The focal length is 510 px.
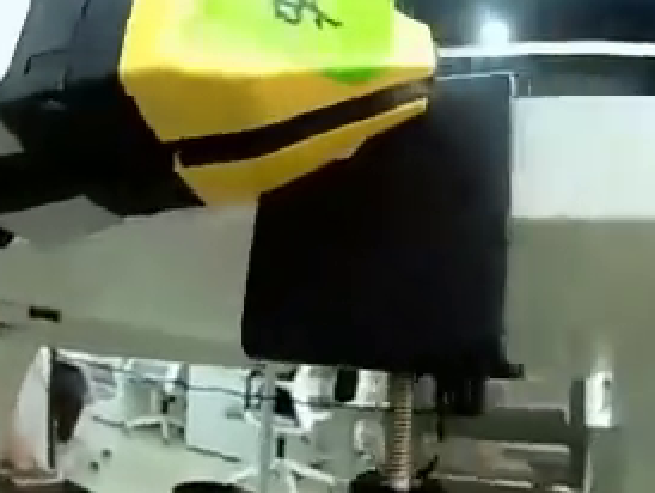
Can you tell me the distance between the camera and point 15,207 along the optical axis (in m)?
0.093

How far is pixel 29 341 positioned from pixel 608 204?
2.297 feet

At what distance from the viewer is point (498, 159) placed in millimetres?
81

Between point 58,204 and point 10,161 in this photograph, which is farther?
point 58,204

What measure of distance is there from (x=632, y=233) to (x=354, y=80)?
0.173 feet

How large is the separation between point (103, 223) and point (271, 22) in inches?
2.63

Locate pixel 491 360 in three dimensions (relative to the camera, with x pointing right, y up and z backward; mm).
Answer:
(25, -17, -73)

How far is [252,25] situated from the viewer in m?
0.065

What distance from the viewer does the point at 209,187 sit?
96mm

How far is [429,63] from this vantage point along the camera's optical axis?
0.078m

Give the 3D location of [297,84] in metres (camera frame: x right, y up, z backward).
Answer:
(-0.005, 0.023, -0.070)

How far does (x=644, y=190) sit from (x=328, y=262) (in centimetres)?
5.6

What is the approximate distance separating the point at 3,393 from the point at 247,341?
66.0cm

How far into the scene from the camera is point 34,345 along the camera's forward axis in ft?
1.962

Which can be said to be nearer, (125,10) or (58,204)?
(125,10)

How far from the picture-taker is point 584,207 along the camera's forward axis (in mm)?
76

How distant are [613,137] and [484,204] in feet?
0.087

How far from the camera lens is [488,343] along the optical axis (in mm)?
73

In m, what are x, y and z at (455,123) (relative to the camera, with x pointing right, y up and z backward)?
(0.022, 0.022, -0.086)

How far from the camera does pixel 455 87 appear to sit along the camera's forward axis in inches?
3.46

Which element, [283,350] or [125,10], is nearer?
[125,10]
